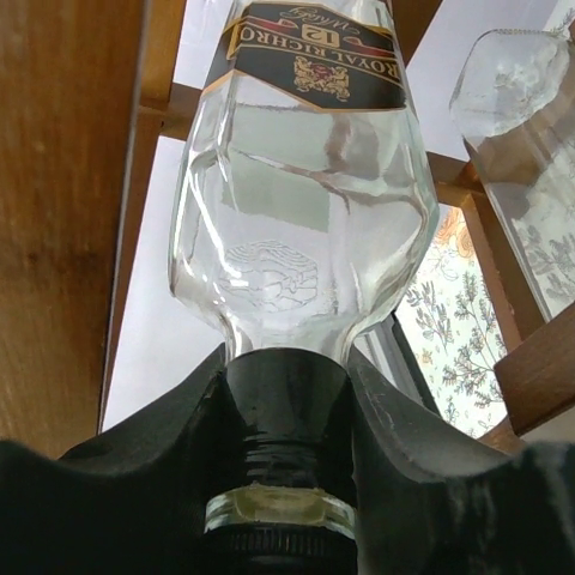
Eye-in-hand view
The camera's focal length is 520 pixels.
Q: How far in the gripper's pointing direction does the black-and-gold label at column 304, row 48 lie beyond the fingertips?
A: About 50mm, forward only.
